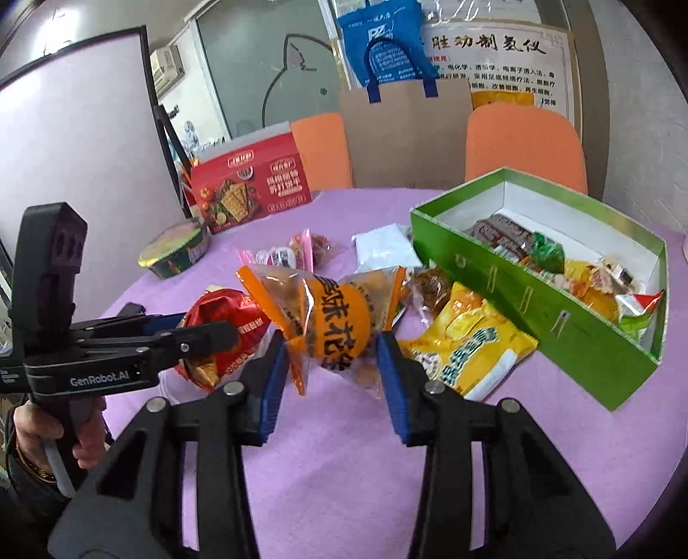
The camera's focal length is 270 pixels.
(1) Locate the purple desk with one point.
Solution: column 344, row 452
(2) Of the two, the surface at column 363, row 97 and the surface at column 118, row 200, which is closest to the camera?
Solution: Of the surface at column 118, row 200 and the surface at column 363, row 97, the one nearer the lens is the surface at column 118, row 200.
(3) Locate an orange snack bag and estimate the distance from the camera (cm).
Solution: column 336, row 323, 9.9 cm
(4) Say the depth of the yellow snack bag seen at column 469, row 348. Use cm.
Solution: The camera depth at the yellow snack bag seen at column 469, row 348 is 15.4 cm.
